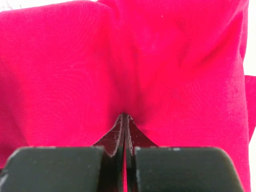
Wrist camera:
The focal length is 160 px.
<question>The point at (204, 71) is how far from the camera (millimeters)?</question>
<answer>Approximately 119 mm.</answer>
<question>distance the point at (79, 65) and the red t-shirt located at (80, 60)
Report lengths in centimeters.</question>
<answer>Approximately 0.5 cm.</answer>
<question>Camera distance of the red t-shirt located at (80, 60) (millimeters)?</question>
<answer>Approximately 122 mm.</answer>
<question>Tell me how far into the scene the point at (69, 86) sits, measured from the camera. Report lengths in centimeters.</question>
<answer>Approximately 13.1 cm.</answer>
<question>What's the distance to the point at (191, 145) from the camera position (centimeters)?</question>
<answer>Approximately 13.2 cm.</answer>
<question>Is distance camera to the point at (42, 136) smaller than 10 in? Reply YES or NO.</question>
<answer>YES.</answer>
